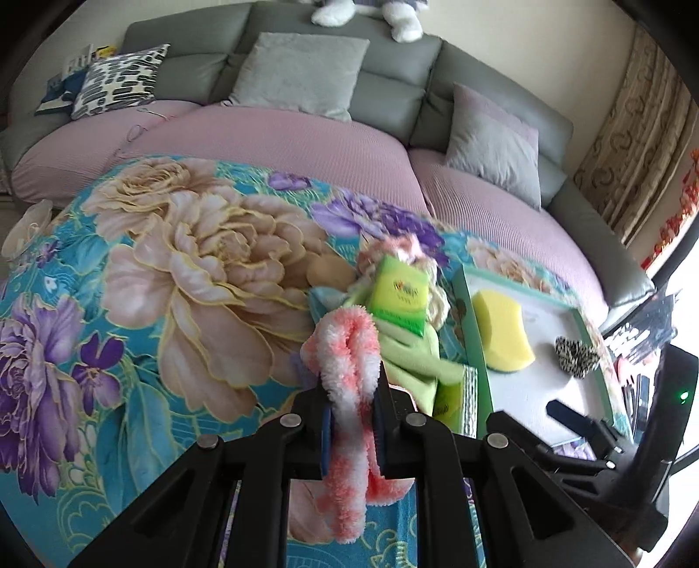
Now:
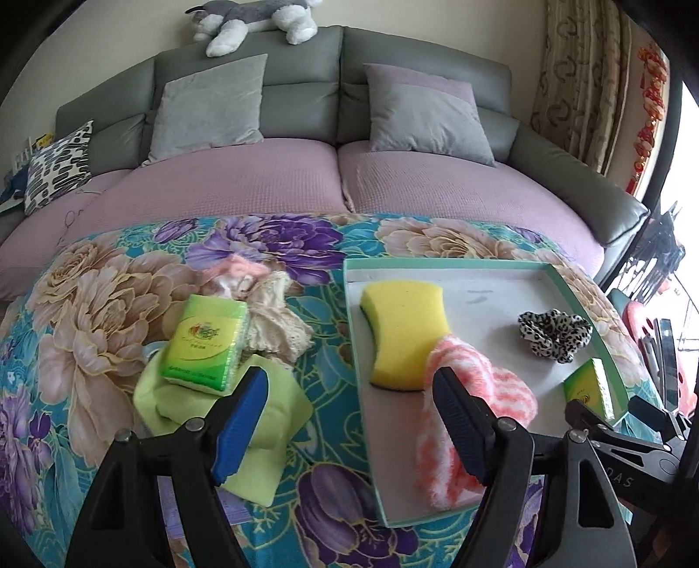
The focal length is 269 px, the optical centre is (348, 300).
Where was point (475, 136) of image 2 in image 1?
[531, 181]
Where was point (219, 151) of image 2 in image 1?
[308, 118]
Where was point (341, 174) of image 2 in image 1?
[418, 178]
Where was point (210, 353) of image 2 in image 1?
[414, 308]
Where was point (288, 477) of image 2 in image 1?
hidden
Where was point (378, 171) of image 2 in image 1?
[454, 188]
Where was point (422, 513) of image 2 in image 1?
hidden
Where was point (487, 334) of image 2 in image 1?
[536, 346]
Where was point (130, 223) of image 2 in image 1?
[223, 158]
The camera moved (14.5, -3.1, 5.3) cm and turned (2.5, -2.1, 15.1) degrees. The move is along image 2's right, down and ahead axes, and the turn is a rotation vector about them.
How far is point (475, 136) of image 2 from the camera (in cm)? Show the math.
In image 1: (531, 181)
Lens distortion: too large to triangulate
Depth by eye ≈ 66.1 cm
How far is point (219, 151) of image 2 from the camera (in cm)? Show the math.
In image 1: (308, 118)
Lens distortion: too large to triangulate
Depth by eye ≈ 58.8 cm
